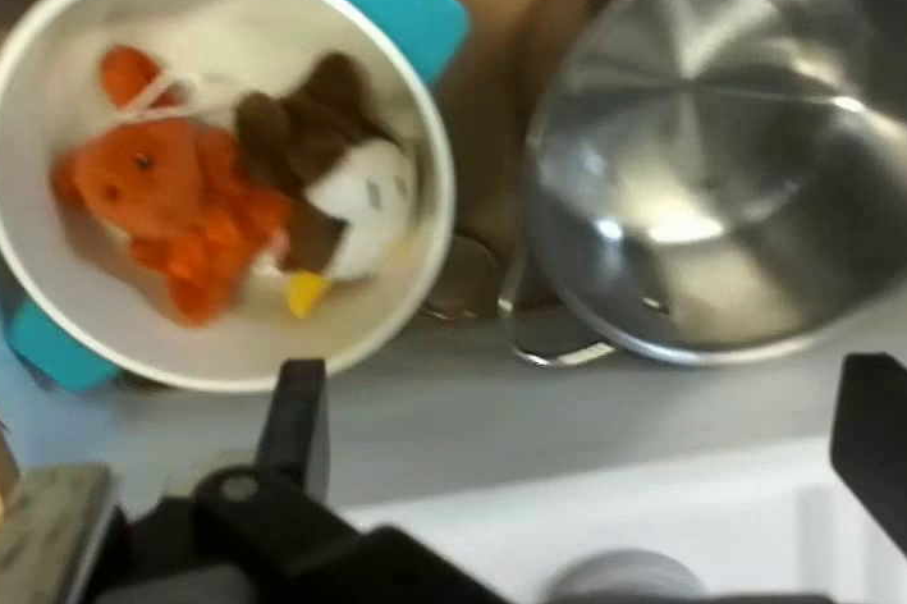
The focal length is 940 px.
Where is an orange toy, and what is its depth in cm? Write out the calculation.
Position in the image: (157, 177)
Endpoints: (110, 131), (246, 268)
Size in pixels = sqrt((246 - 110)**2 + (268 - 131)**2) = 193 px
Actual size ~ 5.7 cm
Depth = focal length * actual size / size in pixels = 940 * 5.7 / 193 = 27.8 cm
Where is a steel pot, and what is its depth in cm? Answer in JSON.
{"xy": [772, 106], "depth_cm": 29.4}
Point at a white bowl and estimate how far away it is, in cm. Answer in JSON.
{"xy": [209, 4], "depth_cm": 28.1}
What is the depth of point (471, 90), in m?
0.306
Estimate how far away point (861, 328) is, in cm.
28.8
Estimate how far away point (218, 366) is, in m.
0.278
